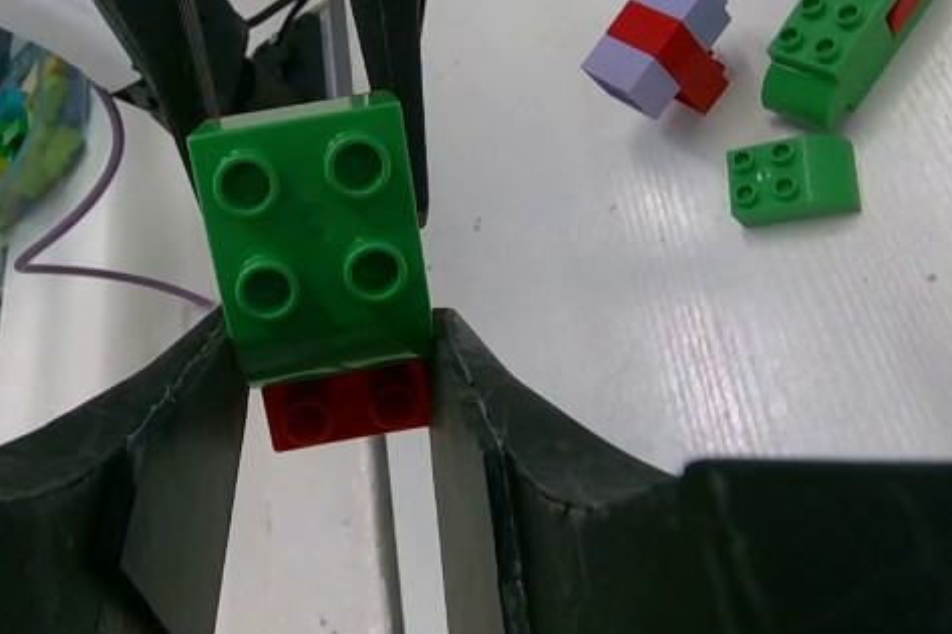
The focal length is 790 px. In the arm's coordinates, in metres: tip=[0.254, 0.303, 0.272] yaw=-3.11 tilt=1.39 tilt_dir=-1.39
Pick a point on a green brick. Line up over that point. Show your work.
Green brick: at (308, 216)
Going straight down, the gripper lands at: (749, 478)
Error right in the picture ~ 0.018 m (measured in the arm's xy plane; from this camera angle, the point appears left of the landing spot)
Error up in the picture ~ 0.005 m
Picture right, in the arm's axes = (cos(yaw), sin(yaw)) = (cos(-3.11), sin(-3.11)) = (-1.000, -0.032)
Picture up, in the arm's axes = (-sin(yaw), cos(yaw)) = (0.032, -1.000)
Move = error right * picture right + error up * picture up = 0.018 * (-1.000, -0.032) + 0.005 * (0.032, -1.000) = (-0.018, -0.006) m
Goal = tip + move = (0.254, 0.303) + (-0.018, -0.006) = (0.236, 0.297) m
Distance to move = sqrt((-0.018)**2 + (-0.006)**2) = 0.019 m
Lined up before moving (within 0.02 m)? 0.019 < 0.02, so yes
